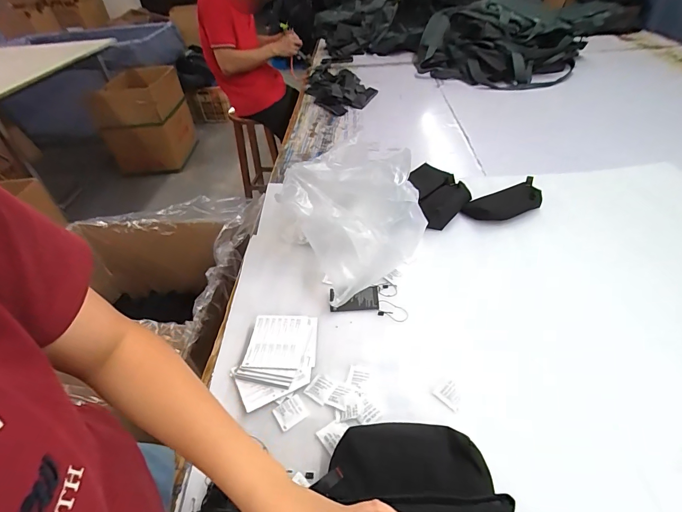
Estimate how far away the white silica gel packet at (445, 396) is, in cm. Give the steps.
Edge pixels: (432, 388), (458, 410)
Physical size ≈ 5.0 cm
Size in pixels = √((458 − 432)² + (410 − 388)²) = 34 px
Focal length ≈ 370 px
Depth = focal length × physical size / size in pixels = 370 × 5.0 / 34 = 54.4 cm
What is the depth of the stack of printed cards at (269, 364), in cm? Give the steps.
Edge pixels: (258, 315), (258, 409)
Physical size ≈ 15.0 cm
Size in pixels = 409 − 315 = 94 px
Depth = focal length × physical size / size in pixels = 370 × 15.0 / 94 = 59.0 cm
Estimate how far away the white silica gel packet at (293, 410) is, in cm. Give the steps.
Edge pixels: (276, 420), (304, 404)
Physical size ≈ 4.7 cm
Size in pixels = √((304 − 276)² + (420 − 404)²) = 32 px
Depth = focal length × physical size / size in pixels = 370 × 4.7 / 32 = 54.3 cm
